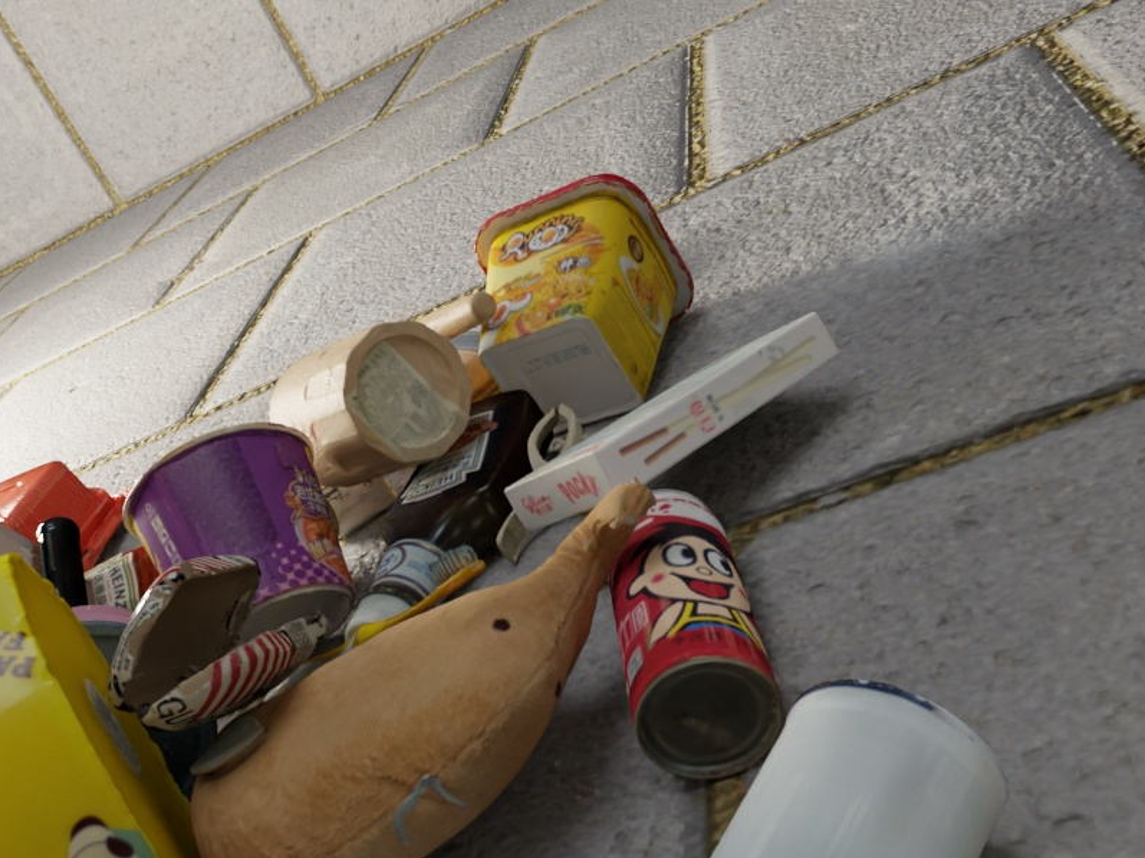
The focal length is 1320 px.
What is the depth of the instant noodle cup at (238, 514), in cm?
70.7
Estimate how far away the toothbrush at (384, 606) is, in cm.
62.5
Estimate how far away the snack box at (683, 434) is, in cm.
63.7
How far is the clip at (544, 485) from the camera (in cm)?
70.3
